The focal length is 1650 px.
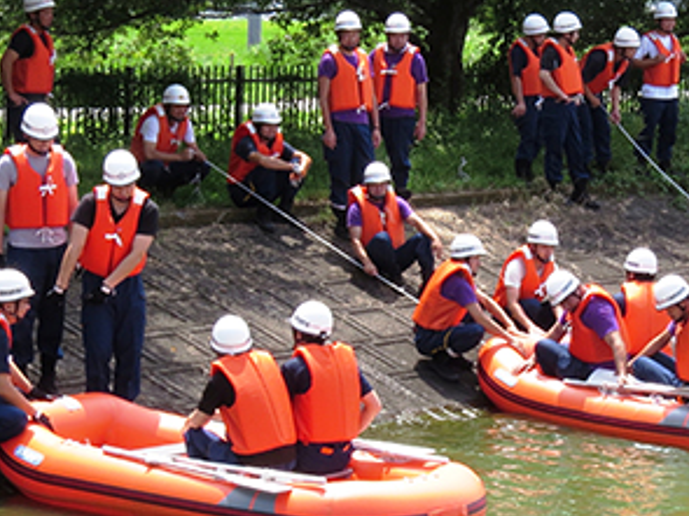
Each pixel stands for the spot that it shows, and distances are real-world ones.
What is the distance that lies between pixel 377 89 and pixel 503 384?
392 centimetres

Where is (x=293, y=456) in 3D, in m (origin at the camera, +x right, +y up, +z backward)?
(-0.30, -1.16, -9.68)

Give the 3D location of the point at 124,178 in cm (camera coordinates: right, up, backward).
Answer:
(-145, 52, -1106)

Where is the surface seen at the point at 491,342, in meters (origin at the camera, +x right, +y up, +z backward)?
(1.18, -0.67, -13.20)

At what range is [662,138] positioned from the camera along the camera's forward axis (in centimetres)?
1842

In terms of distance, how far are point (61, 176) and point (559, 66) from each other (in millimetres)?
6850

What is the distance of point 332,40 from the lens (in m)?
24.9

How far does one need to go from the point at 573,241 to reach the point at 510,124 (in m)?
3.30

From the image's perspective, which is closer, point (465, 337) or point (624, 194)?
point (465, 337)

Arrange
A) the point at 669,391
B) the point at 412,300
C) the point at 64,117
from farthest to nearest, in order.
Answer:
the point at 64,117 > the point at 412,300 > the point at 669,391

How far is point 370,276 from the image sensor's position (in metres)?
14.6

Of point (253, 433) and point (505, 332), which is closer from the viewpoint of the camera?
point (253, 433)

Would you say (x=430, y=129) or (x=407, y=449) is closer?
(x=407, y=449)

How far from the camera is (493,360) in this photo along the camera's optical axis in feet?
42.5

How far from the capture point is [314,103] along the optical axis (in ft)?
63.7

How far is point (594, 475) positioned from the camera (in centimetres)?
1102

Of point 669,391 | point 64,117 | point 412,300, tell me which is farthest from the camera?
point 64,117

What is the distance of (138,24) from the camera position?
63.9 ft

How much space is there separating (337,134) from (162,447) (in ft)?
18.6

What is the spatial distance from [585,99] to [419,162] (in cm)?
191

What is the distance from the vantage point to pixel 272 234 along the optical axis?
1517 centimetres

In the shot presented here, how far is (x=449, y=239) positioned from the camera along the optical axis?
16.0 metres

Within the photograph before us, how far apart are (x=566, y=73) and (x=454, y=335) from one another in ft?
14.7
